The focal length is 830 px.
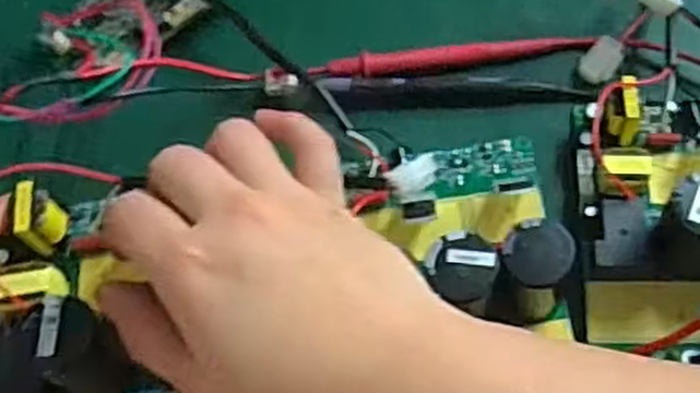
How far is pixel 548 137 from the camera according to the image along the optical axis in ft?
1.33

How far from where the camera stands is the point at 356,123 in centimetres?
41.0

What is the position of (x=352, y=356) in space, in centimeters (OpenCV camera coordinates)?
(0.2, 5.1, 27.5)

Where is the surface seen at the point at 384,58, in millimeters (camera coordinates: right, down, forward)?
(18, -69, 419)

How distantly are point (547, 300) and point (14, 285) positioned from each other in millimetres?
221

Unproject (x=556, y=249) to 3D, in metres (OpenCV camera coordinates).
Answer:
(0.082, 0.022, 0.326)

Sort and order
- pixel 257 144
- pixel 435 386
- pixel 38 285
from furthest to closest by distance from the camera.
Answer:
pixel 38 285 > pixel 257 144 > pixel 435 386

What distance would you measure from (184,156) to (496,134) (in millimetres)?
158

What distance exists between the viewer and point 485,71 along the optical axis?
1.378 feet

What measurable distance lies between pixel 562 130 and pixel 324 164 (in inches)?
5.35

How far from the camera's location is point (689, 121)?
0.39 meters

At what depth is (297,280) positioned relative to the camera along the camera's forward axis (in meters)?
0.29

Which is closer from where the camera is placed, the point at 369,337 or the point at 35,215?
the point at 369,337

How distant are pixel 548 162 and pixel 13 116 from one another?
0.23 m

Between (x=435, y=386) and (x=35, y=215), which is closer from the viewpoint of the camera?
(x=435, y=386)

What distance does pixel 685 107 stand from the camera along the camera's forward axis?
391mm

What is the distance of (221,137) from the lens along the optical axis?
33.2 centimetres

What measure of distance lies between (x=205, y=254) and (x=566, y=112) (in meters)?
0.20

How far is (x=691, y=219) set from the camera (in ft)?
1.06

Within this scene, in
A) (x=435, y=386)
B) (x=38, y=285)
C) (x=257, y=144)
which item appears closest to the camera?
(x=435, y=386)

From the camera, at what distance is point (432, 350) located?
0.898 ft

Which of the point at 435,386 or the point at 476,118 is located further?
the point at 476,118

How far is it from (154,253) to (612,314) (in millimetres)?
195
